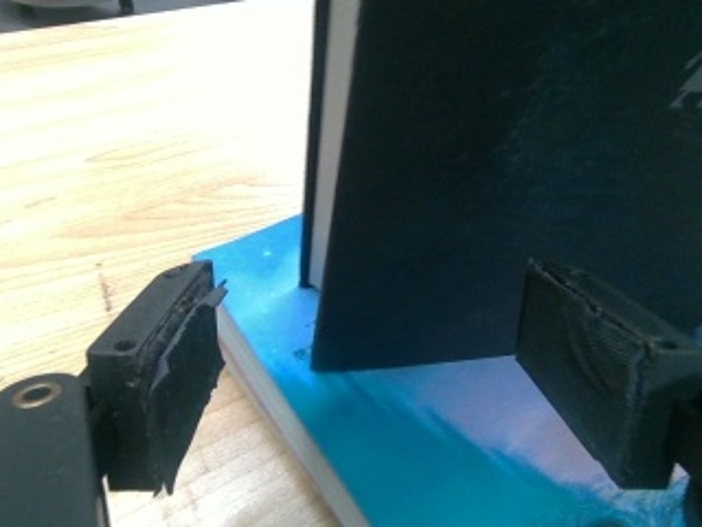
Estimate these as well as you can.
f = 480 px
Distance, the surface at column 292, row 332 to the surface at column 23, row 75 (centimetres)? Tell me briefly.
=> About 29.7 centimetres apart.
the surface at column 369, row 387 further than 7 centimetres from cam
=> yes
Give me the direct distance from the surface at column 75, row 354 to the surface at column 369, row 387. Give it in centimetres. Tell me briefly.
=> Best guess: 12.0 centimetres.
